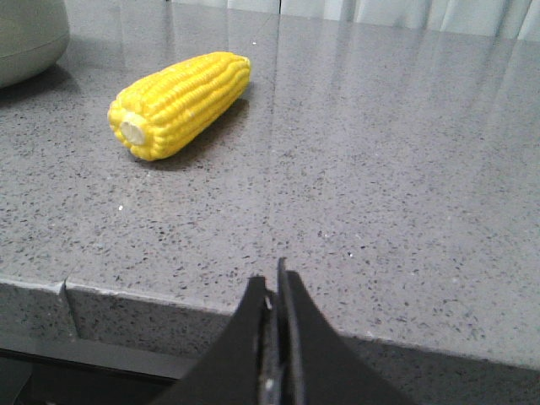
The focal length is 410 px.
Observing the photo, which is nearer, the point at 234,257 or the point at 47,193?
the point at 234,257

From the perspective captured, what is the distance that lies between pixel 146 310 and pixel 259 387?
0.428 ft

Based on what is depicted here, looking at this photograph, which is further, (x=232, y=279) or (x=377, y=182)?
(x=377, y=182)

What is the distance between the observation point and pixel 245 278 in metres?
0.196

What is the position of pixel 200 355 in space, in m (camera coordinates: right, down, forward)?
(-0.031, 0.074, 0.191)

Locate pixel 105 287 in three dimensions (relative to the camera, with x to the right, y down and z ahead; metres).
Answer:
(-0.072, 0.042, 0.186)

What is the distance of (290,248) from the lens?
21.6 centimetres

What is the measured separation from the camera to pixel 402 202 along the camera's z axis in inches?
10.18

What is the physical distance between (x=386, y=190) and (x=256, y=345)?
0.680 ft

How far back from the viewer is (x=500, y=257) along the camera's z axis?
222mm

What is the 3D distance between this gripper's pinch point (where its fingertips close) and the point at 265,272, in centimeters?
8.4

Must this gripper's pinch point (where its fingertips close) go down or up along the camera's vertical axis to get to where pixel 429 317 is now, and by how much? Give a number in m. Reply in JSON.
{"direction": "down", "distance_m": 0.023}

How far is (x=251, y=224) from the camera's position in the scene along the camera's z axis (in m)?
0.229

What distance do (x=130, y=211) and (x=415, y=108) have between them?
282 mm

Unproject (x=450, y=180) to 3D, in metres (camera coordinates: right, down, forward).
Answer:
(0.125, -0.009, 0.285)

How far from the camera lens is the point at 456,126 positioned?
14.25 inches

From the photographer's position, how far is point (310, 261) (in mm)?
208

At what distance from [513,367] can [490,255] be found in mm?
68

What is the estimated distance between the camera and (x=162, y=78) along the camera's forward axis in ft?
0.896

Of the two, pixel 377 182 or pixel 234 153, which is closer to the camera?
pixel 377 182

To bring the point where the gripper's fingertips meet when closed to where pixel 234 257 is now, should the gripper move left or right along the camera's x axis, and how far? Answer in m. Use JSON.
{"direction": "left", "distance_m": 0.019}

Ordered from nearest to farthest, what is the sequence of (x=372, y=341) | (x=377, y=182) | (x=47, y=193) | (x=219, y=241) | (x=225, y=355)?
(x=225, y=355) < (x=372, y=341) < (x=219, y=241) < (x=47, y=193) < (x=377, y=182)

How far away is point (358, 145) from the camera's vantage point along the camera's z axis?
1.043ft

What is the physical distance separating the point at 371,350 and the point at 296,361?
0.115 meters

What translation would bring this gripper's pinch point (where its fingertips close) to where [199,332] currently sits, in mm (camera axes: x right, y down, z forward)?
(-33, 31, 70)

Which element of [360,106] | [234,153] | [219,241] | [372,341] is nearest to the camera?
[372,341]

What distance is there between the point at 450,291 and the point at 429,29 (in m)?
0.605
